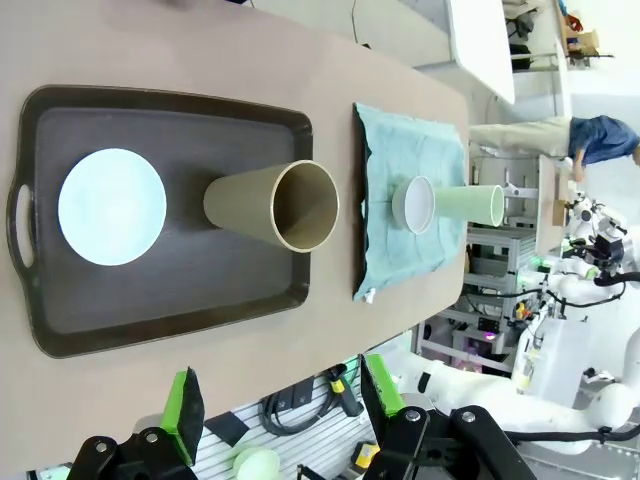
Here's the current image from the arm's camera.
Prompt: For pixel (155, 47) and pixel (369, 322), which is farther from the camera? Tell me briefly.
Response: Pixel (369, 322) is more distant.

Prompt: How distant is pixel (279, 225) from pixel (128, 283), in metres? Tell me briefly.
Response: About 0.192 m.

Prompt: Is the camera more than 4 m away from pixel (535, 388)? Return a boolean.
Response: False

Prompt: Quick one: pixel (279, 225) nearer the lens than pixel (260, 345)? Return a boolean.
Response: True

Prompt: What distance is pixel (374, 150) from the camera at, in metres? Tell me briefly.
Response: It's roughly 0.636 m from the lens.

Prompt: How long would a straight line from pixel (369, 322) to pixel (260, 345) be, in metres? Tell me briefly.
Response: Just about 0.265 m.

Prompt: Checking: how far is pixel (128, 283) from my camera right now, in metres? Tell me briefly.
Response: That's 0.386 m.

